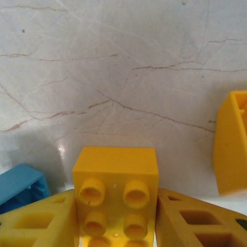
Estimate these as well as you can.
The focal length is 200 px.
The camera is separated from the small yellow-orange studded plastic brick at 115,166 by 0.075 m.
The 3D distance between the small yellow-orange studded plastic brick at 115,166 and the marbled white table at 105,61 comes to 0.040 m.
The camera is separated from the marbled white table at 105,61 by 0.077 m.
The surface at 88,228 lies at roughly 0.079 m from the camera.
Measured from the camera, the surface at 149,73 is 0.078 m away.
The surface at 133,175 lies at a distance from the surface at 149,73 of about 0.039 m.
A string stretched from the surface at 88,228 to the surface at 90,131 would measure 0.039 m.
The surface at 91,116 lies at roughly 0.086 m from the camera.
